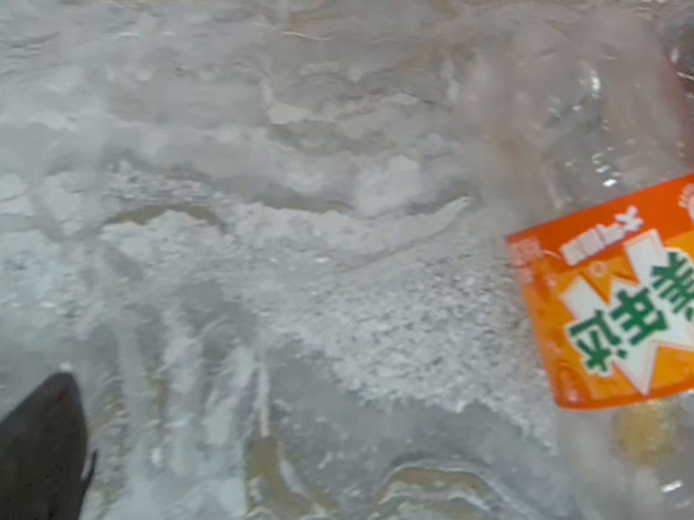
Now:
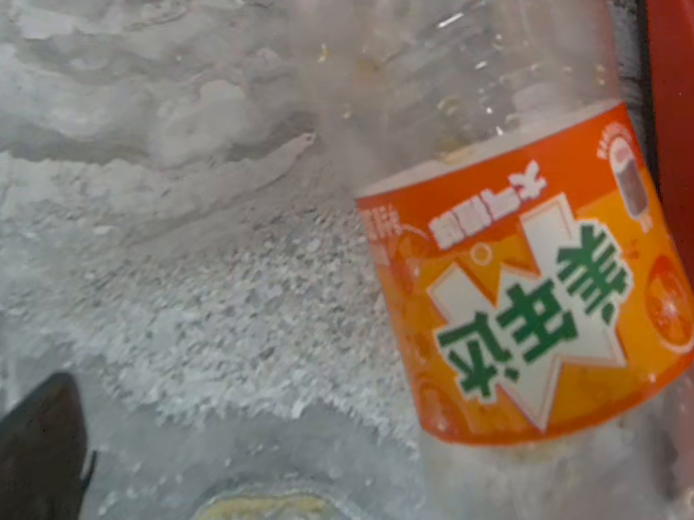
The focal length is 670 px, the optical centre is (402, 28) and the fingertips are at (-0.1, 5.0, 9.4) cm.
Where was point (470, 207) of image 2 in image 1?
[589, 236]
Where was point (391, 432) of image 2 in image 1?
[531, 432]
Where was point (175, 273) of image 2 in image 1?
[371, 295]
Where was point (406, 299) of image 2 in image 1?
[545, 304]
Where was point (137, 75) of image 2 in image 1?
[344, 150]
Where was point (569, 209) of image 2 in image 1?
[659, 240]
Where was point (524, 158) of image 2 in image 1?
[626, 204]
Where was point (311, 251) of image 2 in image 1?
[468, 285]
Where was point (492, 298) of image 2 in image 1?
[606, 299]
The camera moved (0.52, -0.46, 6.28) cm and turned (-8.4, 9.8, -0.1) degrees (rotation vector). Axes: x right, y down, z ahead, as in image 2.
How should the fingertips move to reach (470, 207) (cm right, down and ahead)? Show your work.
In image 1: (589, 236)
Lens distortion: small, but non-square pixels can throw off triangulation
Estimated depth ≈ 11.1 cm
Right of the camera ≈ 1.1 cm
Down from the camera ≈ 2.8 cm
Offset = (right, down, depth) - fingertips = (1.1, 2.8, 11.1) - (-0.1, 5.0, 9.4) = (1.2, -2.2, 1.7) cm
Would the fingertips close on that exact spot? no
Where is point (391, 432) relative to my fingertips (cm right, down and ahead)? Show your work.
In image 1: (531, 432)
Lens distortion: small
Corrected for the turn = (531, 432) rotated by (8.4, -9.8, 0.1) degrees = (409, 303)
Shift in y = 303 - 432 = -129 px
Pixels from centre = 303 - 28 = 275 px
Depth = (focal length * move down - pixels from centre * move ahead) / shift = (670 * (-0.46) - 275 * 6.28) / (-129) = (-308.2 - 1727) / (-129) = -2035.2 / (-129) = 15.8 cm
Right of the camera ≈ -0.3 cm
Down from the camera ≈ 9.0 cm
Offset = (right, down, depth) - fingertips = (-0.3, 9.0, 15.8) - (-0.1, 5.0, 9.4) = (-0.2, 4.0, 6.4) cm
Would the fingertips close on that exact spot? no
